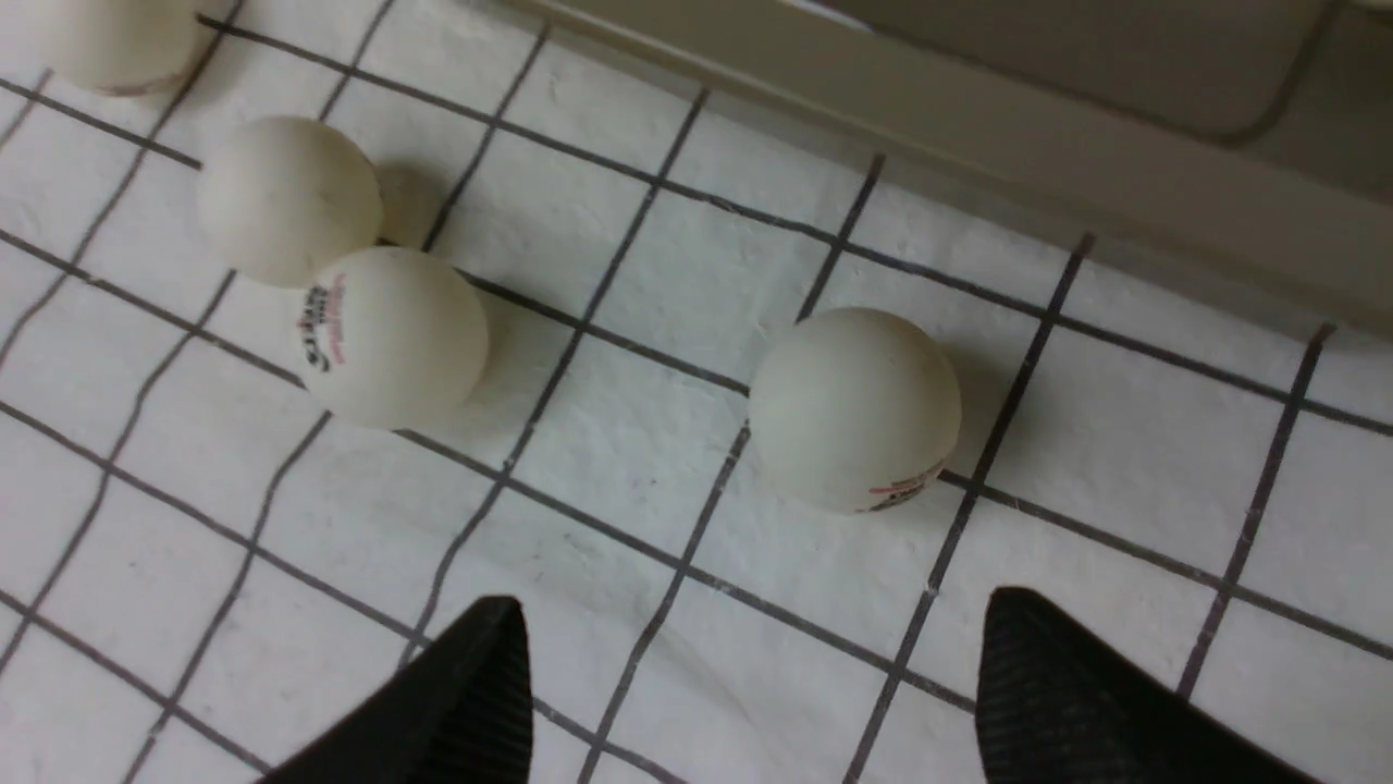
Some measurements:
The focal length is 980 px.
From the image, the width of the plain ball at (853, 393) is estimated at 3.8 cm.
